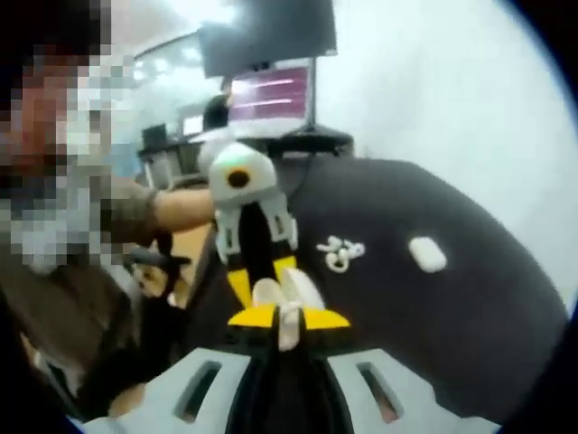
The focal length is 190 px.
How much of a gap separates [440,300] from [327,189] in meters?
0.317

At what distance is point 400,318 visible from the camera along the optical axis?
149 mm

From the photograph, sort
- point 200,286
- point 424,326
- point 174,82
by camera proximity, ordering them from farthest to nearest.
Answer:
1. point 174,82
2. point 200,286
3. point 424,326

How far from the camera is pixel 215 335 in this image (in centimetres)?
14.4

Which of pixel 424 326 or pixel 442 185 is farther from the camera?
pixel 442 185

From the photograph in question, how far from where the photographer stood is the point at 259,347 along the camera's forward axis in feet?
0.207

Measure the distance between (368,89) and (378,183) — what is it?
834mm

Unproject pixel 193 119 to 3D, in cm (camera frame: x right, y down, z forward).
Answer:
(-113.3, -117.0, 186.2)

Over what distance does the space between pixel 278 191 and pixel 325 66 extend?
1.819 m

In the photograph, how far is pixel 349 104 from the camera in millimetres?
1151

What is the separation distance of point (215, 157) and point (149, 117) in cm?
283.6

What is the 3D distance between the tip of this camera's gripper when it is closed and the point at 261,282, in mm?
49

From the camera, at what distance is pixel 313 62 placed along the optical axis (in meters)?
1.570

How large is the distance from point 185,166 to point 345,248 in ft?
8.552

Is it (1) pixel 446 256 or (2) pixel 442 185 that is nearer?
(1) pixel 446 256

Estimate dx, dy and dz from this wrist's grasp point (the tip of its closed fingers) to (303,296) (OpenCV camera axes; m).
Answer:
(0.000, 0.001, 0.003)

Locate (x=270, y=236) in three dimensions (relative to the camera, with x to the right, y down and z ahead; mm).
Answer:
(-19, 19, 201)

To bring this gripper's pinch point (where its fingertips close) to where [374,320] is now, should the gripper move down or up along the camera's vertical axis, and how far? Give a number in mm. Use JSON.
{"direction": "down", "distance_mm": 44}

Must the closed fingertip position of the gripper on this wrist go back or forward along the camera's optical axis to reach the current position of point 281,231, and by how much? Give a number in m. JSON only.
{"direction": "forward", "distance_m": 0.076}

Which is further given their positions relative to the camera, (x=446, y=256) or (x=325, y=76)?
(x=325, y=76)

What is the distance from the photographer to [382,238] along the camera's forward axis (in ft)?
0.856

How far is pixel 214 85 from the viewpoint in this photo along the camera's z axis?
1852 mm

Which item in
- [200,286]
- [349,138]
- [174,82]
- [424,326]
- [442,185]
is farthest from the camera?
[174,82]

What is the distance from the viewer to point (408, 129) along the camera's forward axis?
664 millimetres

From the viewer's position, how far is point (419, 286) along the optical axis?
17.9 centimetres

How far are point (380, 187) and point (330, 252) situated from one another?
0.278 meters

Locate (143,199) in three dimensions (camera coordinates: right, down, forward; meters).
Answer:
(-0.294, -0.038, 0.303)
